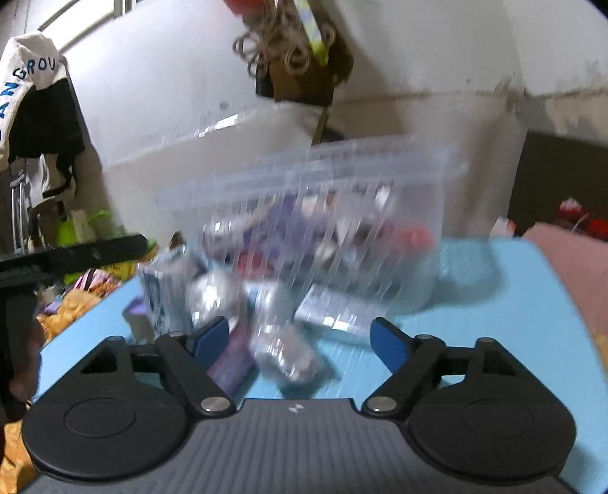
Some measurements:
**The spot at pixel (125, 249) vs the spot at pixel (298, 404): is the first one nearer the camera?
A: Yes B: No**
B: No

**What's the camera depth reading for the spot at pixel (541, 283)?
A: 13.6 cm B: 29.1 cm C: 19.9 cm**
C: 19.9 cm

**I need to know which of the spot at pixel (388, 256) and the spot at pixel (153, 100) is farther from the camera.
A: the spot at pixel (153, 100) B: the spot at pixel (388, 256)**
A: the spot at pixel (153, 100)

